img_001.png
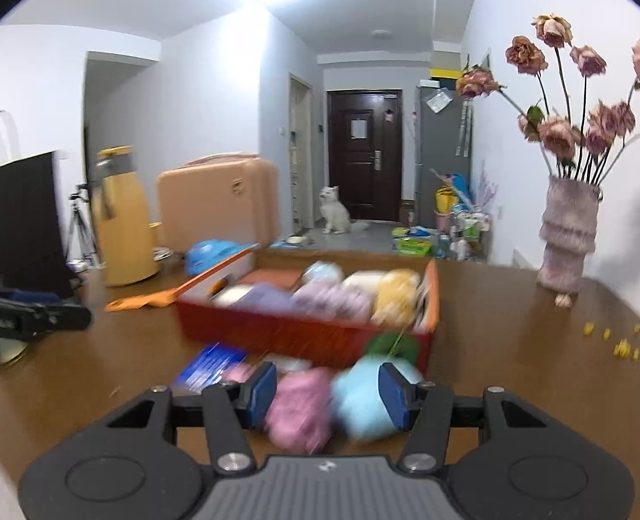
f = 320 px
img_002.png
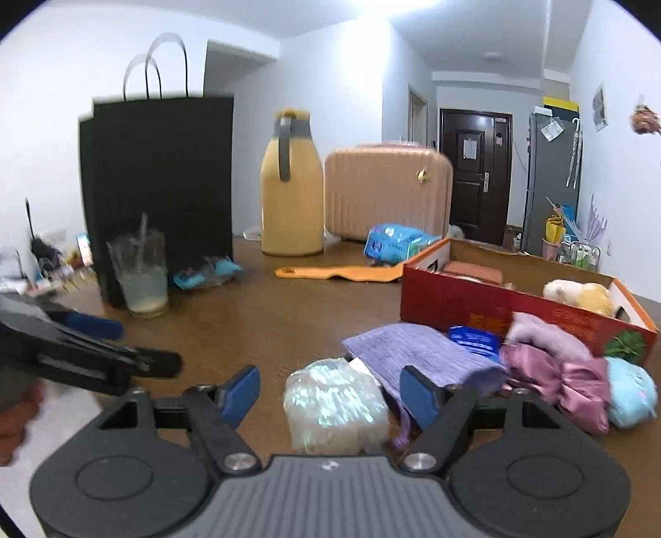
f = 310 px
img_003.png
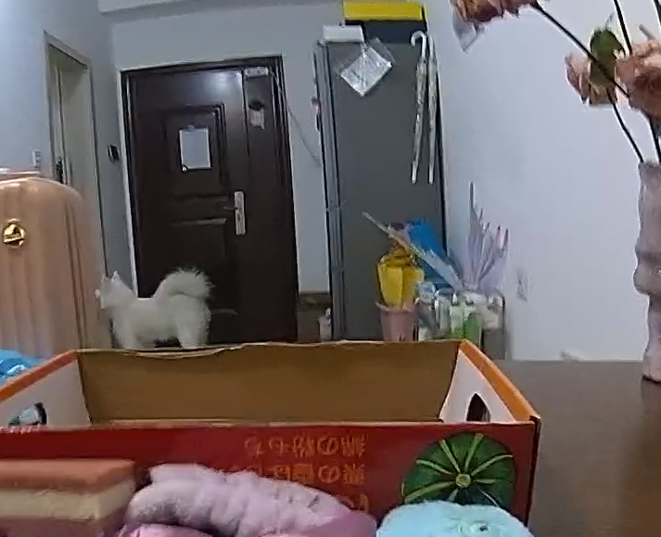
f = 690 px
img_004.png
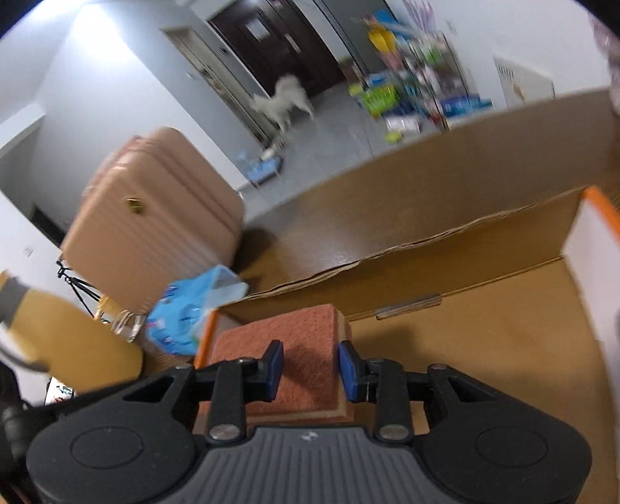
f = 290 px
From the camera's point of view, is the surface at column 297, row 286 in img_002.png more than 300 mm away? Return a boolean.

True

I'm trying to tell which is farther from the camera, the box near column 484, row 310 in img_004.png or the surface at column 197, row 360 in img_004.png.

The more distant is the surface at column 197, row 360 in img_004.png.

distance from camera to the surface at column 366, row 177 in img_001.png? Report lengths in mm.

Close to 4674 mm.

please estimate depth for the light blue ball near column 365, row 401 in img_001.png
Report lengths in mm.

Roughly 242 mm from the viewpoint.

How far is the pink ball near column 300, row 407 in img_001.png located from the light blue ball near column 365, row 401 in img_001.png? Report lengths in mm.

About 55 mm.

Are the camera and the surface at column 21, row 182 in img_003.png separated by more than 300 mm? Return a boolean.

True

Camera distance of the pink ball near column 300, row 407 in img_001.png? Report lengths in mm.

Looks like 230 mm.

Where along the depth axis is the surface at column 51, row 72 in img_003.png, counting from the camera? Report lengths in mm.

Its depth is about 3575 mm.

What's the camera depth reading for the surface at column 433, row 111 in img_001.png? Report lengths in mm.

I'd say 2663 mm.

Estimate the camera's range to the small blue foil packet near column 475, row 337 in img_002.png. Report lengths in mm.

Roughly 278 mm from the viewpoint.

